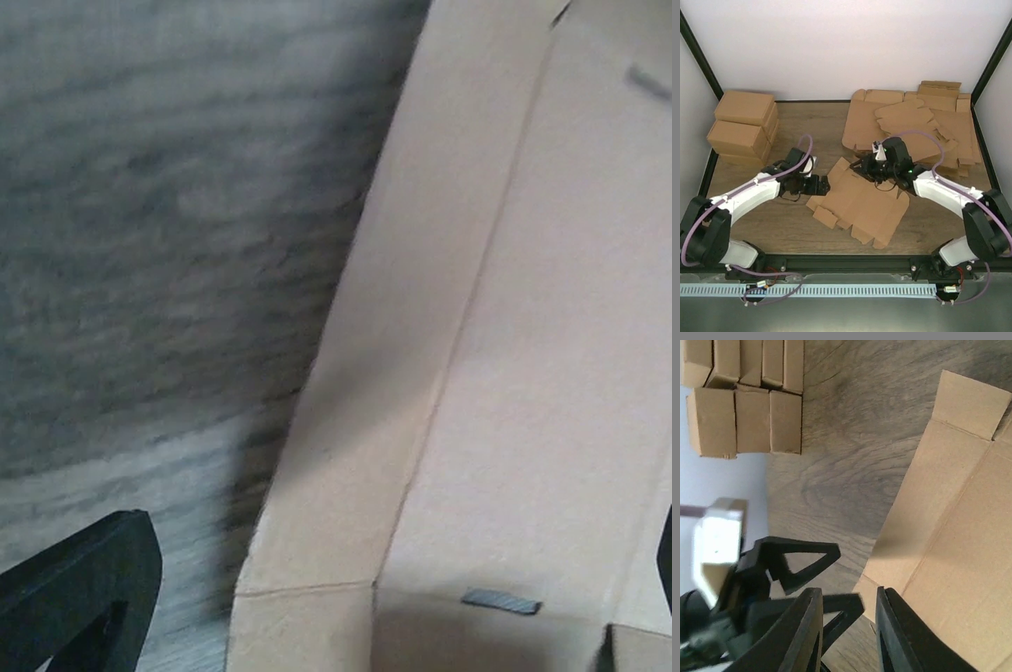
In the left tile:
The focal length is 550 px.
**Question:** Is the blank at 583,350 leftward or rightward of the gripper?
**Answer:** right

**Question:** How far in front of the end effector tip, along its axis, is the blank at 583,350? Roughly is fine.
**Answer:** 91 millimetres

